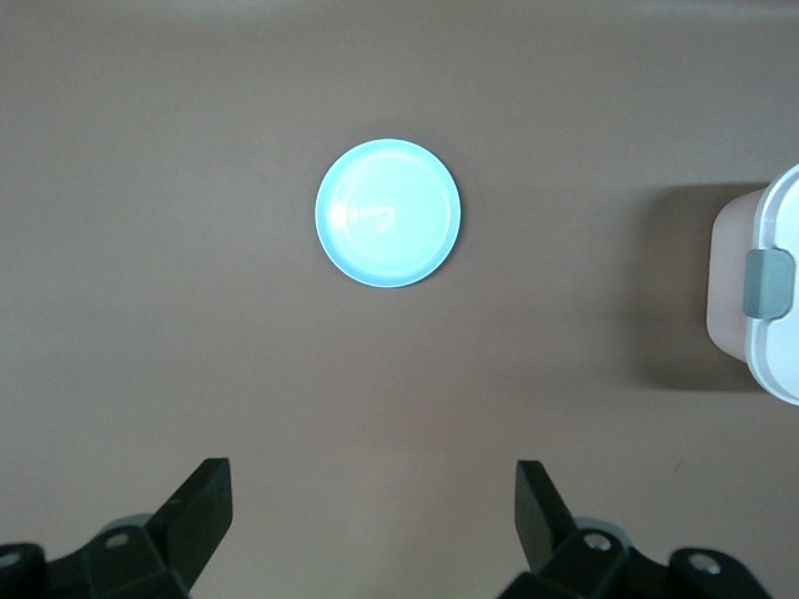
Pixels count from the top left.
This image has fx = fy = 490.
width of the light blue plate in scene: 0.185 metres.
